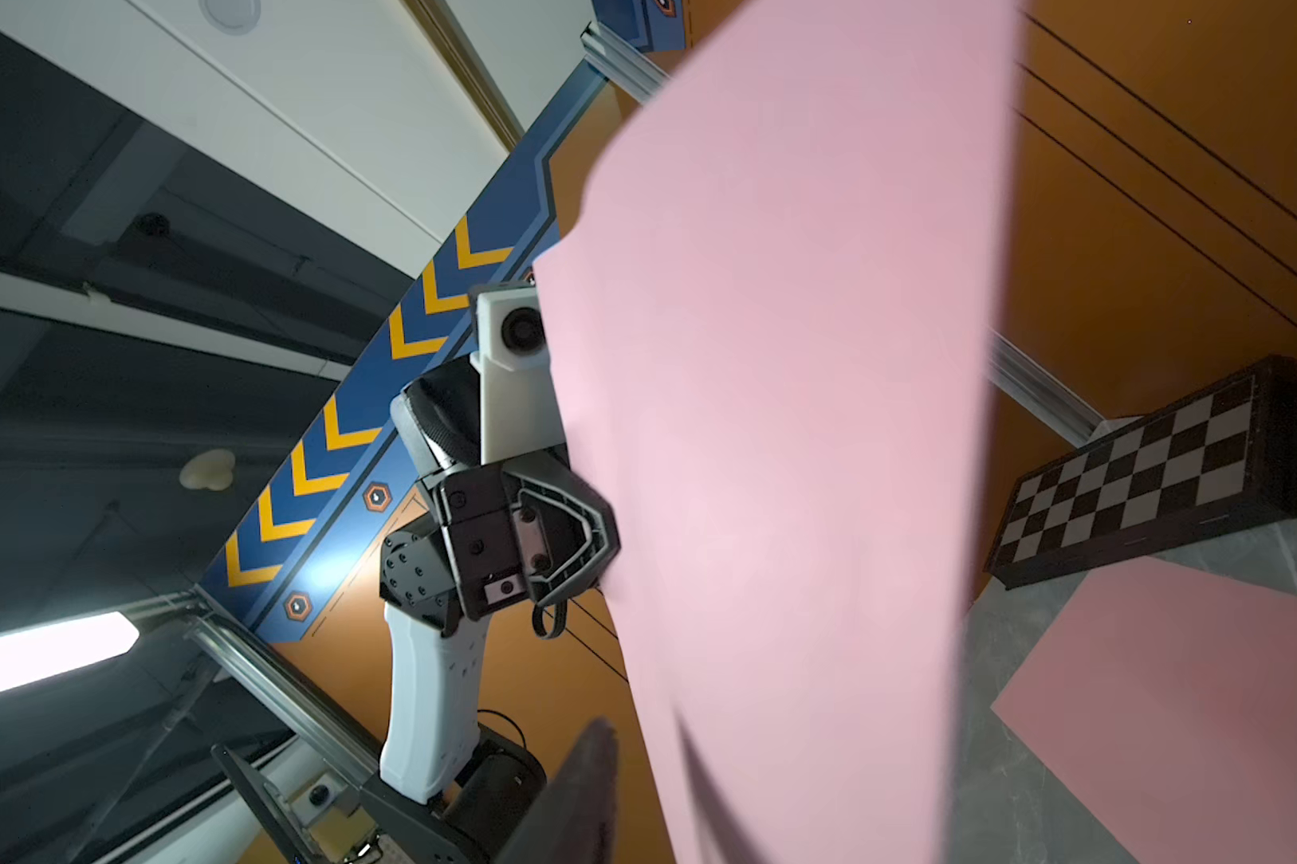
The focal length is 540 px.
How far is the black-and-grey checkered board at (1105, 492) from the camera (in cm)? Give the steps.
Real size: about 28.0 cm
Edges: (1001, 537), (1249, 432)
Size in the image = sqrt((1249 - 1001)^2 + (537 - 432)^2) = 269 px
Depth = focal length * real size / size in the image = 540 * 28.0 / 269 = 56.2 cm
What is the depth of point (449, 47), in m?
1.89
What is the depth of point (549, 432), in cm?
27.2
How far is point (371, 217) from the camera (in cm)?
205.8
